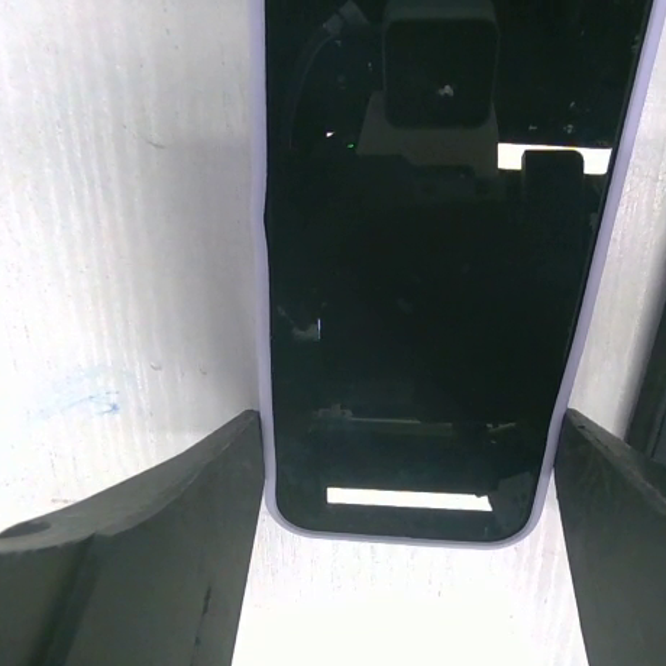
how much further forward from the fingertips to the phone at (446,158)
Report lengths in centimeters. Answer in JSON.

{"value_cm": 1.9}

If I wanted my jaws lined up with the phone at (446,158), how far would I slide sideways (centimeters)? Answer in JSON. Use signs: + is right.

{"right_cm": 0.7}

